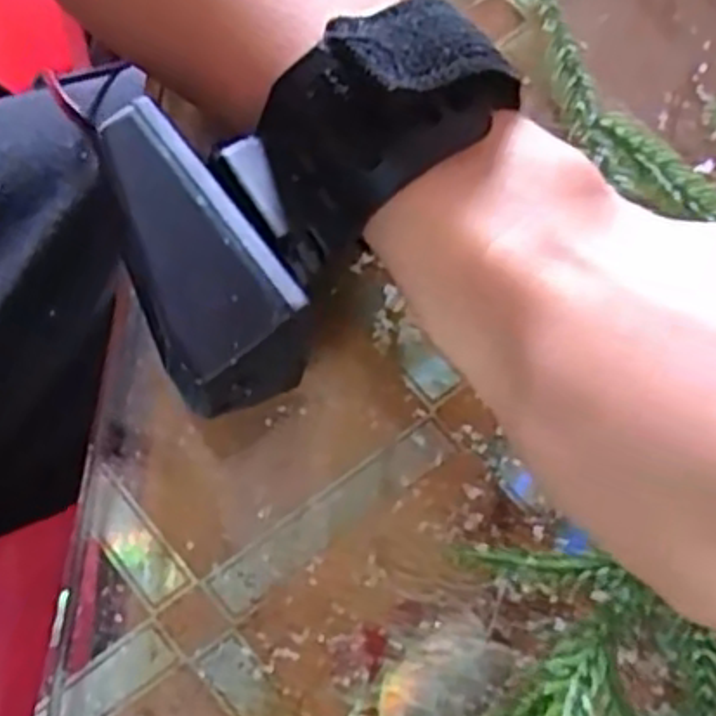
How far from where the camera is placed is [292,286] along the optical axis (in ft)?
0.646

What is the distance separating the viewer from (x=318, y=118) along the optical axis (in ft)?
0.638

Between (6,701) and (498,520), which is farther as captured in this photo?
(6,701)

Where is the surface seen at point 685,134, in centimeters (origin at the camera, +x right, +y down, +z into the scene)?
(8.4, -5.8, 26.2)

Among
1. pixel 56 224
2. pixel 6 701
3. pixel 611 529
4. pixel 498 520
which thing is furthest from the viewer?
pixel 6 701

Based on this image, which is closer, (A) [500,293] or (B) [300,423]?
(A) [500,293]

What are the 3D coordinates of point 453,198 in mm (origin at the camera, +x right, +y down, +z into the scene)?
(18, -31, 192)

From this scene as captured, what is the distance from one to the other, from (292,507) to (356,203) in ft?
0.248

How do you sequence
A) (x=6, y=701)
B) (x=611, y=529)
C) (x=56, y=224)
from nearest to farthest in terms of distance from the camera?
(x=611, y=529)
(x=56, y=224)
(x=6, y=701)

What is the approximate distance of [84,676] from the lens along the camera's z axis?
225 mm

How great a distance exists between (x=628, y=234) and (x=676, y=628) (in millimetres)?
89

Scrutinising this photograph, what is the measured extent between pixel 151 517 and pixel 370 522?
0.052 meters

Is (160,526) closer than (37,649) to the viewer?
Yes

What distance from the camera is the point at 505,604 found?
227 millimetres

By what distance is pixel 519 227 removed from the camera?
0.191 m

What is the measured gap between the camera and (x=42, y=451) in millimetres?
361

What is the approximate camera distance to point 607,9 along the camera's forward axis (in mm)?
275

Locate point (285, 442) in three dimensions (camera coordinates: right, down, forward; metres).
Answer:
(-0.018, 0.020, 0.234)

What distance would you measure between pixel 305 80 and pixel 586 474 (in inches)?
3.67

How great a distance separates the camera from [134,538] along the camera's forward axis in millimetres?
232

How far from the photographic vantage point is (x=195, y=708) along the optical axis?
0.732 ft

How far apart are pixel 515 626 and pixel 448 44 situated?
127mm

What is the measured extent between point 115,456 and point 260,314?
69 mm
